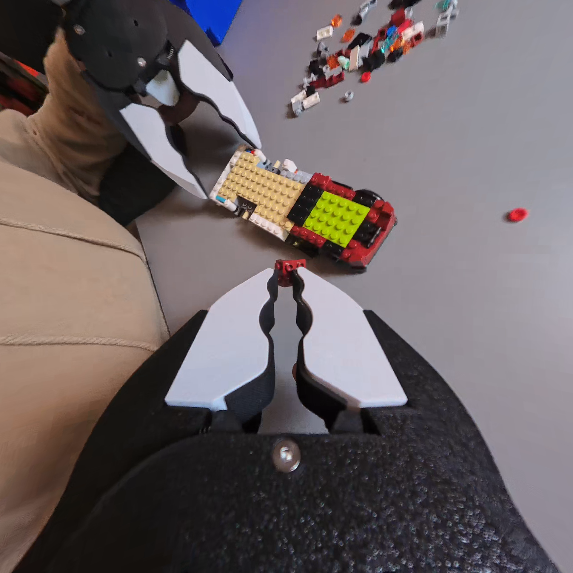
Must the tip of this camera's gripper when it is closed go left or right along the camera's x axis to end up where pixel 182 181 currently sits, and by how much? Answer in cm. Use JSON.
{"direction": "left", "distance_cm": 10.1}

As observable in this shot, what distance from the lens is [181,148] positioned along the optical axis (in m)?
0.32

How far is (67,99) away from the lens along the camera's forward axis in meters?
0.27

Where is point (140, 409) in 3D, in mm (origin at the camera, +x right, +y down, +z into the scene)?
(-37, 31, 62)

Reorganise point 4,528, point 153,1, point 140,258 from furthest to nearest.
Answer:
1. point 140,258
2. point 153,1
3. point 4,528

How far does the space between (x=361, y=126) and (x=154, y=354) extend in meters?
0.24

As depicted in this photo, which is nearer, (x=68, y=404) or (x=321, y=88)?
(x=68, y=404)

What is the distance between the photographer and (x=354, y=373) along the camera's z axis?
0.231 ft

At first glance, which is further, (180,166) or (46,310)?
(180,166)

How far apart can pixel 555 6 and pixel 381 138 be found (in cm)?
12.9

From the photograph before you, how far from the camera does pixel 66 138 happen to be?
0.31 meters

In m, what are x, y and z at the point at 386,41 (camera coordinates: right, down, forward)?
(0.089, -0.219, 0.215)

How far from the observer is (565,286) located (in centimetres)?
13.2

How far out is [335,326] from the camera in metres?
0.09

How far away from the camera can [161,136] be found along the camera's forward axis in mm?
214

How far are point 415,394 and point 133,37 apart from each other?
0.29 metres

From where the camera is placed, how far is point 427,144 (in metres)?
0.18

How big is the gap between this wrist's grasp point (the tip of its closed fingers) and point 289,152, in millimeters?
159

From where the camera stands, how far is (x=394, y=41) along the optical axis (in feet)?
0.69

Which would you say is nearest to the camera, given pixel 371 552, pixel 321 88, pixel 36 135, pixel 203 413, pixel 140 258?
pixel 371 552

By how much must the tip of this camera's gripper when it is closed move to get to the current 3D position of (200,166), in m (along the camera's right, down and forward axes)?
(-0.108, -0.143, 0.158)

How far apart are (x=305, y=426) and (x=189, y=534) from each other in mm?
155

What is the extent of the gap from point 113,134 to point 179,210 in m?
0.14

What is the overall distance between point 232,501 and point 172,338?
5.4 cm

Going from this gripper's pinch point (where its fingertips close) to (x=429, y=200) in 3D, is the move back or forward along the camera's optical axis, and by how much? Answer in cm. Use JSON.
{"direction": "forward", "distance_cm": 2.9}

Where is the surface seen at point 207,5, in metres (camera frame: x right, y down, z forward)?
(-0.100, -0.357, 0.305)

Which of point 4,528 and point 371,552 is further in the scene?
point 4,528
